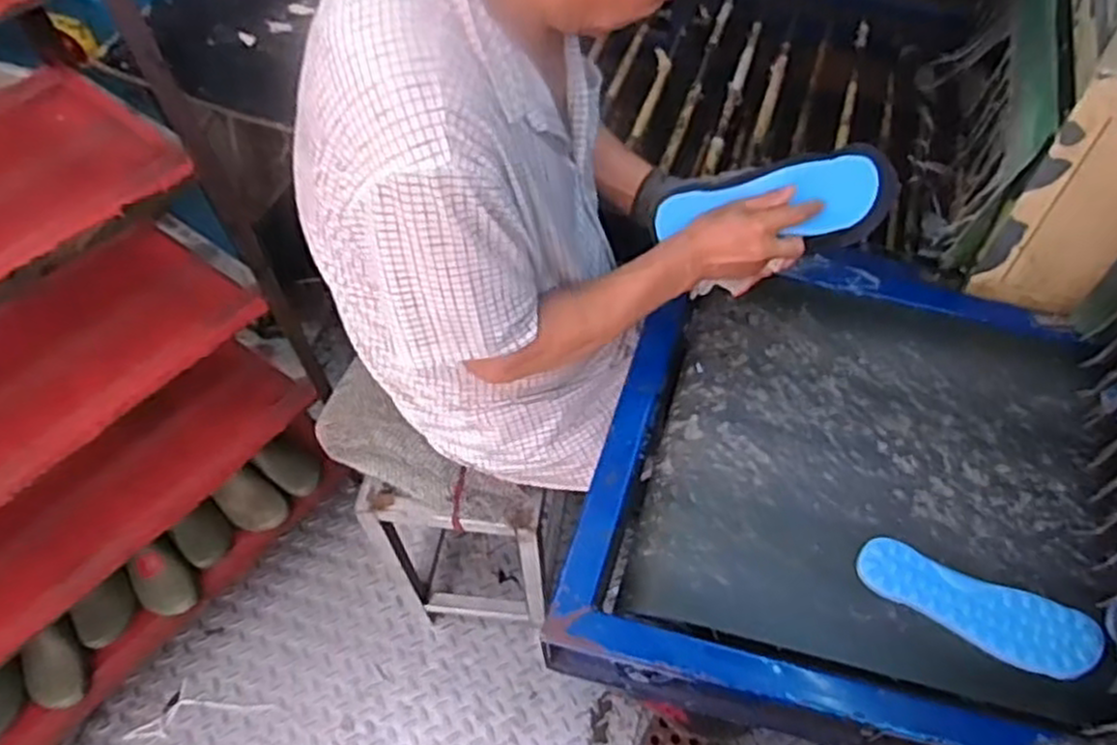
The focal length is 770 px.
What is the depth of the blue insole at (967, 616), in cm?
82.7
